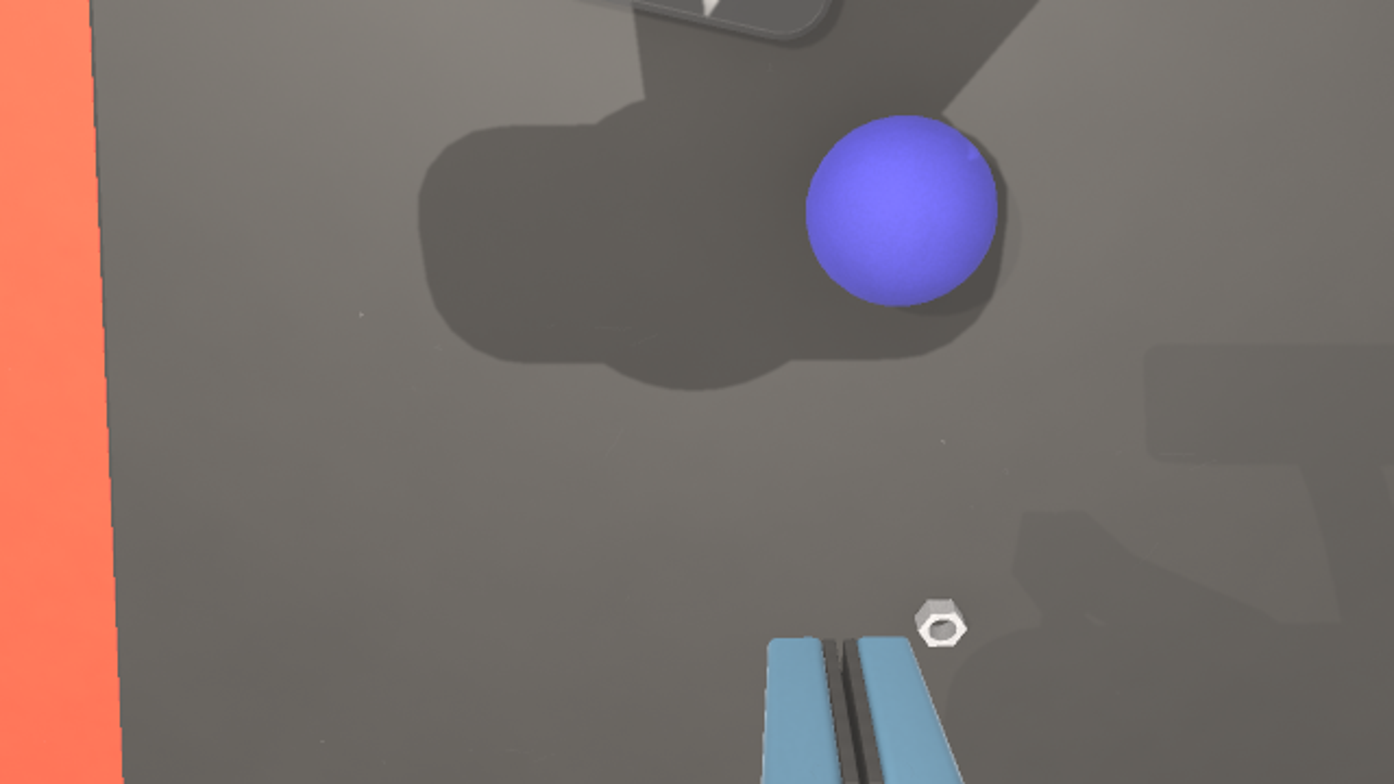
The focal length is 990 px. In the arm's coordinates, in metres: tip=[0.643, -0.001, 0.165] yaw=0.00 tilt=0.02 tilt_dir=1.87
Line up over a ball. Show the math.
Ball: at (902, 210)
Where the gripper would land: (766, 249)
Error right in the picture ~ 0.026 m
Error up in the picture ~ 0.023 m
Picture right, in the arm's axes = (cos(yaw), sin(yaw)) = (cos(0.00), sin(0.00)) = (1.000, 0.000)
Picture up, in the arm's axes = (-sin(yaw), cos(yaw)) = (0.000, 1.000)
Move = error right * picture right + error up * picture up = 0.026 * (1.000, 0.000) + 0.023 * (0.000, 1.000) = (0.026, 0.023) m
Target = tip + move = (0.643, -0.001) + (0.026, 0.023) = (0.669, 0.022) m
Length of the move = sqrt(0.026**2 + 0.023**2) = 0.035 m
Already lined up (within 0.02 m)? 0.035 >= 0.02, so no
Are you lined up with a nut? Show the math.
Nut: at (946, 630)
Where the gripper would land: (766, 249)
Error right in the picture ~ 0.058 m
Error up in the picture ~ -0.125 m
Picture right, in the arm's axes = (cos(yaw), sin(yaw)) = (cos(0.00), sin(0.00)) = (1.000, 0.000)
Picture up, in the arm's axes = (-sin(yaw), cos(yaw)) = (0.000, 1.000)
Move = error right * picture right + error up * picture up = 0.058 * (1.000, 0.000) + (-0.125) * (0.000, 1.000) = (0.058, -0.125) m
Target = tip + move = (0.643, -0.001) + (0.058, -0.125) = (0.701, -0.126) m
Length of the move = sqrt(0.058**2 + (-0.125)**2) = 0.138 m
Lined up (within 0.02 m)? 0.138 >= 0.02, so no
